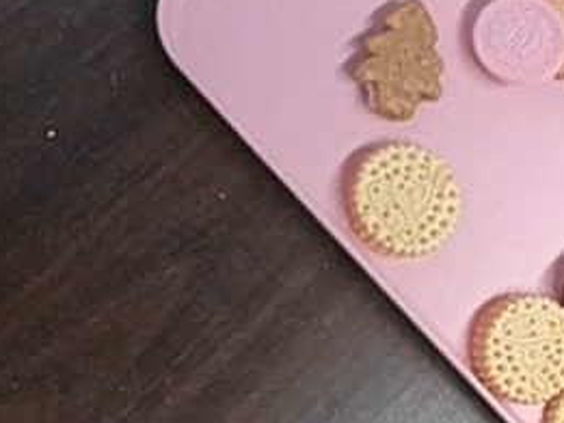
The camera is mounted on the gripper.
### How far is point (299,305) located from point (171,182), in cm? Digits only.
7.2

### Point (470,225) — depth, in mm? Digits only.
310

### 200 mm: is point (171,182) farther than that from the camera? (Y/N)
Y

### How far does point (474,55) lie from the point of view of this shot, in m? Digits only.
0.324

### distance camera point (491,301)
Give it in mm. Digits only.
306

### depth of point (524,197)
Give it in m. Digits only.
0.316

